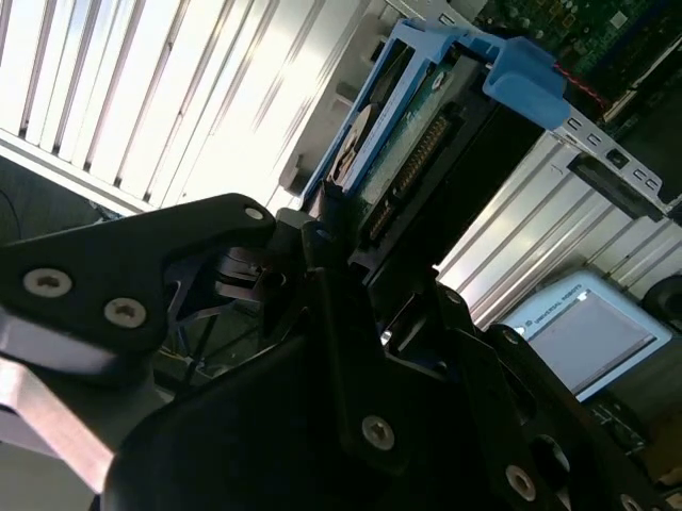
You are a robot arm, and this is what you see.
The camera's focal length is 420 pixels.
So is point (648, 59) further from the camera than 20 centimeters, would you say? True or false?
true
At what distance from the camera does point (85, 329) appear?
6.3 centimeters
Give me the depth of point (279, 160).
52.4 centimeters
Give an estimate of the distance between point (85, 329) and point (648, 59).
49.3 centimeters
